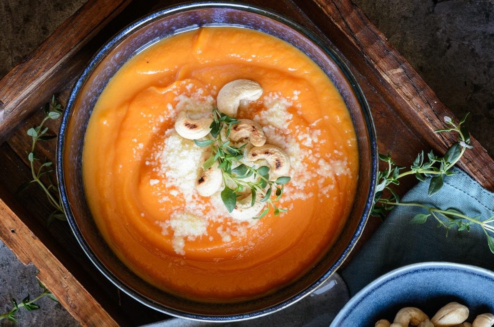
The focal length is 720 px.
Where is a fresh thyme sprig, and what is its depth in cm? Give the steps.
Pixel: (46, 164)
Opposite edges: (47, 223), (51, 97)
Span in the image = sqrt((51 - 47)^2 + (223 - 97)^2) = 126 px
Real span: about 7.4 cm
Distance = focal length * real span / span in the image = 720 * 7.4 / 126 = 42.3 cm
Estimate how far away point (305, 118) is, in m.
0.393
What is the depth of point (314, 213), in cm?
39.7
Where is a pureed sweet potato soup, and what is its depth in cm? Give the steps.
Pixel: (173, 163)
Opposite edges: (98, 225), (343, 102)
Span in the image = sqrt((343 - 98)^2 + (225 - 102)^2) = 274 px
Real span: about 15.1 cm
Distance = focal length * real span / span in the image = 720 * 15.1 / 274 = 39.7 cm
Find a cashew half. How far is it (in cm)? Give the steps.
Pixel: (237, 95)
Opposite edges: (217, 105), (258, 83)
Span in the image = sqrt((258 - 217)^2 + (105 - 83)^2) = 47 px
Real span: about 2.5 cm
Distance = focal length * real span / span in the image = 720 * 2.5 / 47 = 38.3 cm
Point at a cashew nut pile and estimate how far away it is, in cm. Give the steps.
Pixel: (236, 136)
Opposite edges: (224, 85), (250, 218)
Span in the image = sqrt((250 - 224)^2 + (218 - 85)^2) = 136 px
Real span: about 7.2 cm
Distance = focal length * real span / span in the image = 720 * 7.2 / 136 = 38.1 cm
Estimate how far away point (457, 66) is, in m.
0.497
